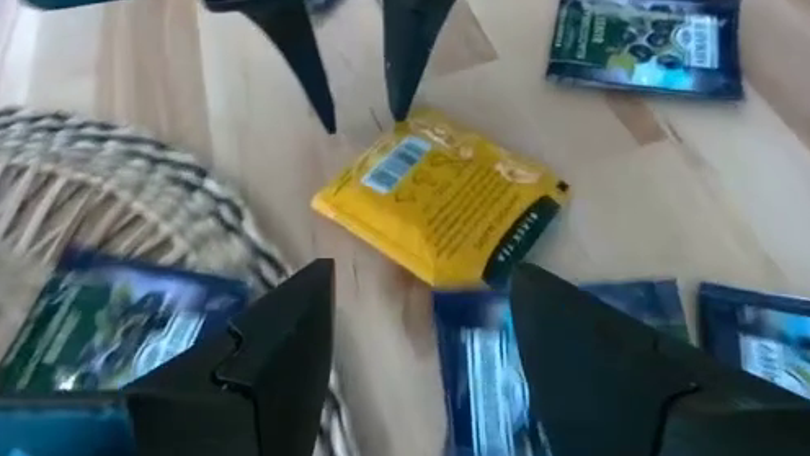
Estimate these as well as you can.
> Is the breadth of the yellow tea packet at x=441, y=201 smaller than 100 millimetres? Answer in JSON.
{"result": true}
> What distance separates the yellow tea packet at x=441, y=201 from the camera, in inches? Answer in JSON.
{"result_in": 7.3}
